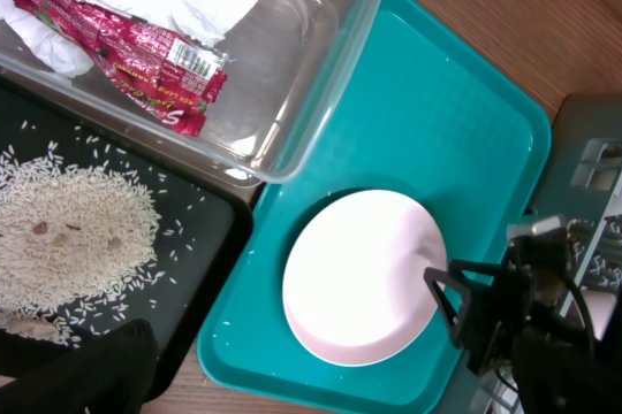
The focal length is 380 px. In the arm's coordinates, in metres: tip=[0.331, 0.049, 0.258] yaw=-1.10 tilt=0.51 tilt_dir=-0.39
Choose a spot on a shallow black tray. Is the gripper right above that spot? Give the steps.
Shallow black tray: pixel (4, 354)
Spot straight below the gripper: (221, 209)
Error right in the picture ≈ -0.165 m
Error up in the picture ≈ -0.108 m
Picture right, in the arm's axes = (cos(yaw), sin(yaw)) = (cos(-1.10), sin(-1.10)) = (0.454, -0.891)
Picture up, in the arm's axes = (-sin(yaw), cos(yaw)) = (0.891, 0.454)
Move = error right · picture right + error up · picture up = -0.165 · (0.454, -0.891) + (-0.108) · (0.891, 0.454) = (-0.171, 0.098) m
Target = tip + move = (0.331, 0.049) + (-0.171, 0.098) = (0.160, 0.147) m
Distance to move = √((-0.171)² + 0.098²) = 0.197 m
Lined up (within 0.02 m)? 0.197 ≥ 0.02, so no
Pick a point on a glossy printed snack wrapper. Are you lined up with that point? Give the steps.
Glossy printed snack wrapper: pixel (165, 70)
Spot straight below the gripper: (221, 209)
Error right in the picture ≈ -0.041 m
Error up in the picture ≈ 0.109 m
Picture right, in the arm's axes = (cos(yaw), sin(yaw)) = (cos(-1.10), sin(-1.10)) = (0.454, -0.891)
Picture up, in the arm's axes = (-sin(yaw), cos(yaw)) = (0.891, 0.454)
Move = error right · picture right + error up · picture up = -0.041 · (0.454, -0.891) + 0.109 · (0.891, 0.454) = (0.079, 0.086) m
Target = tip + move = (0.331, 0.049) + (0.079, 0.086) = (0.410, 0.135) m
Distance to move = √(0.079² + 0.086²) = 0.117 m
Lined up (within 0.02 m)? 0.117 ≥ 0.02, so no
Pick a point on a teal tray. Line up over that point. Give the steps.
Teal tray: pixel (435, 136)
Spot straight below the gripper: (221, 209)
Error right in the picture ≈ 0.229 m
Error up in the picture ≈ 0.072 m
Picture right, in the arm's axes = (cos(yaw), sin(yaw)) = (cos(-1.10), sin(-1.10)) = (0.454, -0.891)
Picture up, in the arm's axes = (-sin(yaw), cos(yaw)) = (0.891, 0.454)
Move = error right · picture right + error up · picture up = 0.229 · (0.454, -0.891) + 0.072 · (0.891, 0.454) = (0.168, -0.171) m
Target = tip + move = (0.331, 0.049) + (0.168, -0.171) = (0.499, -0.122) m
Distance to move = √(0.168² + (-0.171)²) = 0.240 m
Lined up before moving (within 0.02 m)? 0.240 ≥ 0.02, so no
